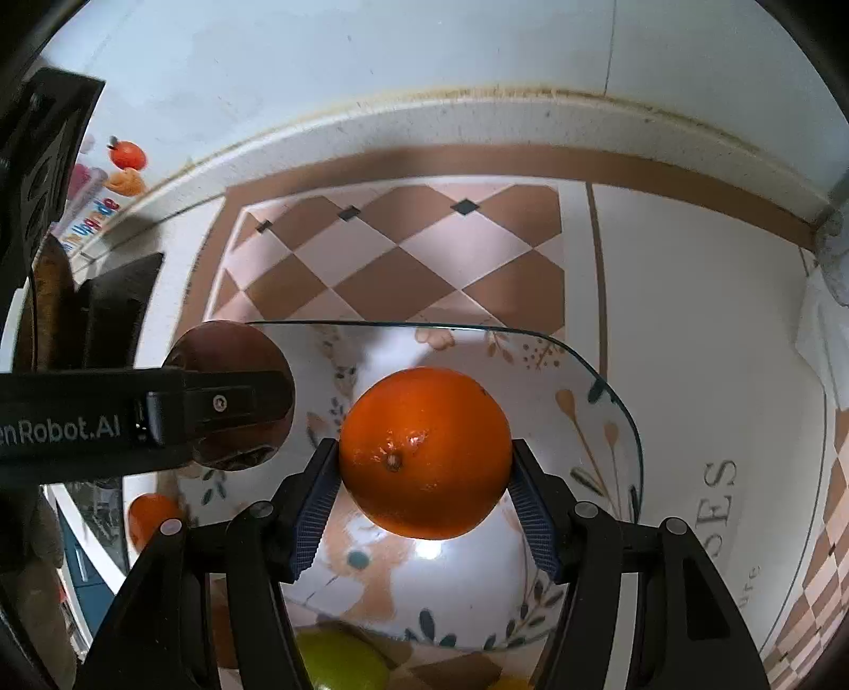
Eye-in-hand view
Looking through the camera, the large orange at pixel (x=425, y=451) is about 9 cm away.
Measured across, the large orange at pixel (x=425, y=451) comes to 5 cm.
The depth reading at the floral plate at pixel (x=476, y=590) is 13 cm.
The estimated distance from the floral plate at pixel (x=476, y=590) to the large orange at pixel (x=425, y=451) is 10 cm.
